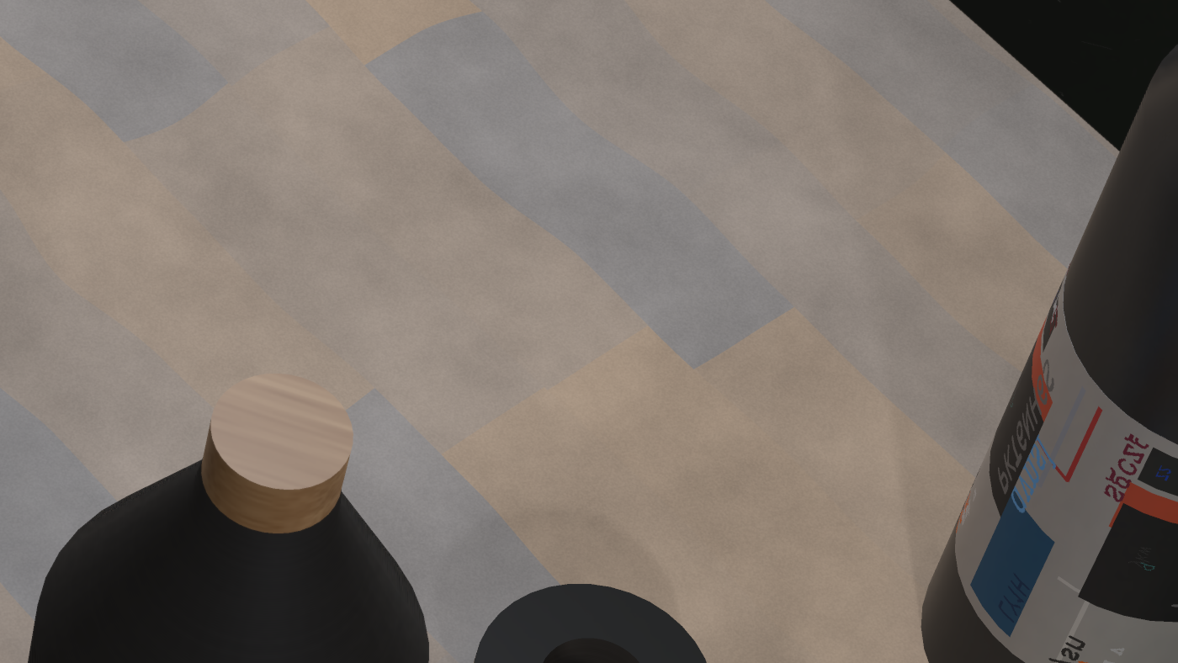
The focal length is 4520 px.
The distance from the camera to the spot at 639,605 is 1.29 metres.
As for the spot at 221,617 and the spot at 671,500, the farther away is the spot at 671,500.
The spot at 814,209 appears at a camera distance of 1.42 metres.
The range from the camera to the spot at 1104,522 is 1.23 metres.
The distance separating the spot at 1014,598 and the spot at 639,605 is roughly 0.11 metres.
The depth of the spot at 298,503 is 0.94 metres.
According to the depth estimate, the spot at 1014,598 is 1.27 metres from the camera.
